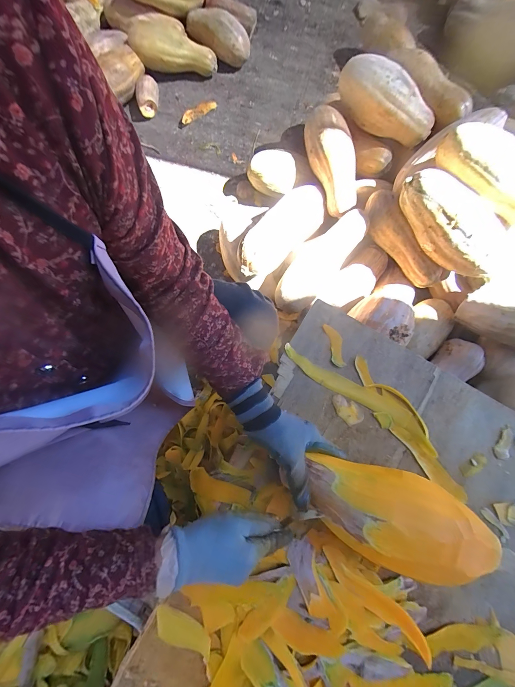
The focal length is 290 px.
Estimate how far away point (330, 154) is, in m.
0.720
